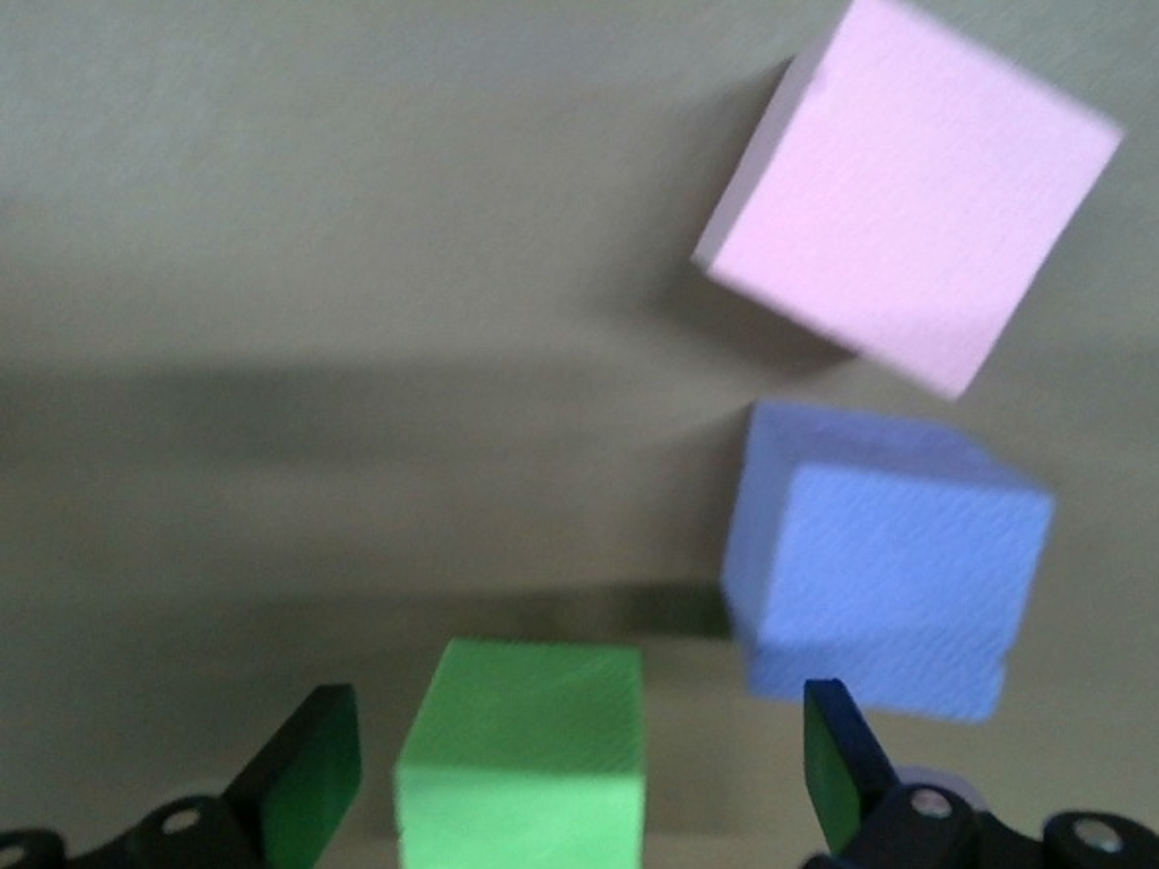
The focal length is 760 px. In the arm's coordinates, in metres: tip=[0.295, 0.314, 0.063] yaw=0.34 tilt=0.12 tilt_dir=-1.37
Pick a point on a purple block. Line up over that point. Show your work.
Purple block: at (885, 552)
Where the gripper would land: (597, 559)
Error right in the picture ≈ 0.067 m
Error up in the picture ≈ 0.027 m
Picture right, in the arm's axes = (cos(yaw), sin(yaw)) = (cos(0.34), sin(0.34)) = (0.943, 0.333)
Picture up, in the arm's axes = (-sin(yaw), cos(yaw)) = (-0.333, 0.943)
Move = error right · picture right + error up · picture up = 0.067 · (0.943, 0.333) + 0.027 · (-0.333, 0.943) = (0.054, 0.048) m
Target = tip + move = (0.295, 0.314) + (0.054, 0.048) = (0.349, 0.362) m
Length of the move = √(0.054² + 0.048²) = 0.072 m
Already lined up (within 0.02 m)? 0.072 ≥ 0.02, so no
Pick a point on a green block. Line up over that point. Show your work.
Green block: at (520, 760)
Where the gripper would land: (597, 559)
Error right in the picture ≈ -0.016 m
Error up in the picture ≈ -0.021 m
Picture right, in the arm's axes = (cos(yaw), sin(yaw)) = (cos(0.34), sin(0.34)) = (0.943, 0.333)
Picture up, in the arm's axes = (-sin(yaw), cos(yaw)) = (-0.333, 0.943)
Move = error right · picture right + error up · picture up = -0.016 · (0.943, 0.333) + (-0.021) · (-0.333, 0.943) = (-0.008, -0.025) m
Target = tip + move = (0.295, 0.314) + (-0.008, -0.025) = (0.287, 0.289) m
Length of the move = √((-0.008)² + (-0.025)²) = 0.026 m
Already lined up (within 0.02 m)? 0.026 ≥ 0.02, so no
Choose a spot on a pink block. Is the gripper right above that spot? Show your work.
Pink block: at (905, 187)
Where the gripper would land: (597, 559)
Error right in the picture ≈ 0.065 m
Error up in the picture ≈ 0.104 m
Picture right, in the arm's axes = (cos(yaw), sin(yaw)) = (cos(0.34), sin(0.34)) = (0.943, 0.333)
Picture up, in the arm's axes = (-sin(yaw), cos(yaw)) = (-0.333, 0.943)
Move = error right · picture right + error up · picture up = 0.065 · (0.943, 0.333) + 0.104 · (-0.333, 0.943) = (0.027, 0.120) m
Target = tip + move = (0.295, 0.314) + (0.027, 0.120) = (0.322, 0.434) m
Length of the move = √(0.027² + 0.120²) = 0.123 m
Lined up (within 0.02 m)? 0.123 ≥ 0.02, so no
